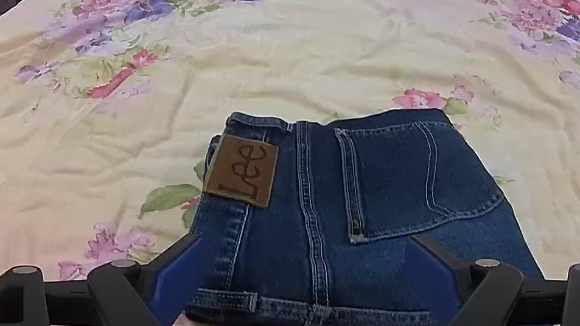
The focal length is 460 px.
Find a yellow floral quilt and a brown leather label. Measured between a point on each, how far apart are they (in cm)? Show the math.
Yellow floral quilt: at (363, 45), depth ≈ 65.1 cm
Brown leather label: at (245, 176), depth ≈ 36.7 cm
Gap in the image plane ≈ 21.3 cm
Depth gap = 65.1 - 36.7 = 28.4 cm
Straight-line distance = √(gap in the image plane² + depth gap²) = √(21.3² + 28.4²) = 35.5 cm
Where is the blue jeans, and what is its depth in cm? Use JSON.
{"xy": [350, 214], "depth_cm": 35.8}
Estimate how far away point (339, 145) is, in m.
0.413
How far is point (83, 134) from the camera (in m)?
0.462
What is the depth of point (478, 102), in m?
0.555
